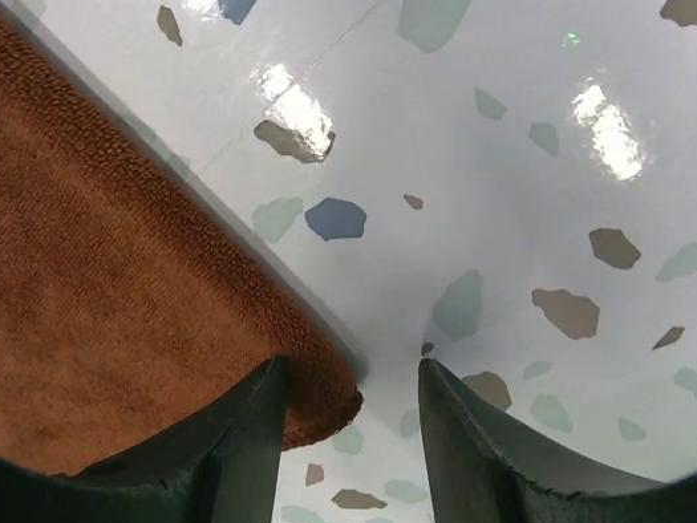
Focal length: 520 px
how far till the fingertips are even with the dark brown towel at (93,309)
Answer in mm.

19 mm.

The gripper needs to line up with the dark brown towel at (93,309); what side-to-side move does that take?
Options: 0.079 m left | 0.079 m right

0.079 m left

